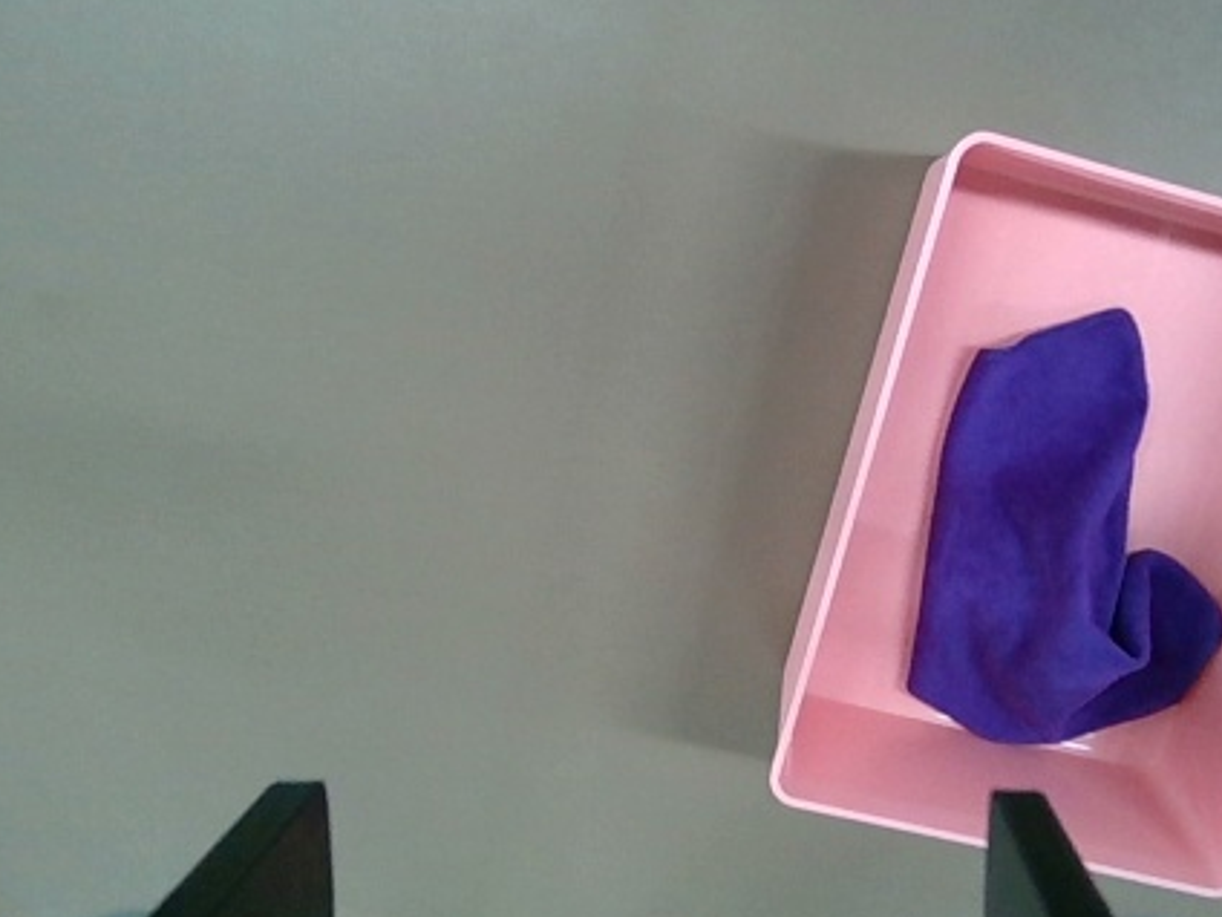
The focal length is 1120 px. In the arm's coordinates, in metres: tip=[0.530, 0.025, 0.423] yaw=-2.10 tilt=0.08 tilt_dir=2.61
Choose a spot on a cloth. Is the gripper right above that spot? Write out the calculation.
Cloth: pixel (1038, 549)
Spot straight below the gripper: (715, 361)
Gap right in the picture ≈ 0.166 m
Gap up in the picture ≈ -0.096 m
Picture right, in the arm's axes = (cos(yaw), sin(yaw)) = (cos(-2.10), sin(-2.10)) = (-0.505, -0.863)
Picture up, in the arm's axes = (-sin(yaw), cos(yaw)) = (0.863, -0.505)
Move = gap right * picture right + gap up * picture up = 0.166 * (-0.505, -0.863) + (-0.096) * (0.863, -0.505) = (-0.167, -0.095) m
New position = tip + move = (0.530, 0.025) + (-0.167, -0.095) = (0.363, -0.070) m
Length of the move = sqrt((-0.167)^2 + (-0.095)^2) = 0.192 m
Lined up (within 0.02 m)? 0.192 >= 0.02, so no
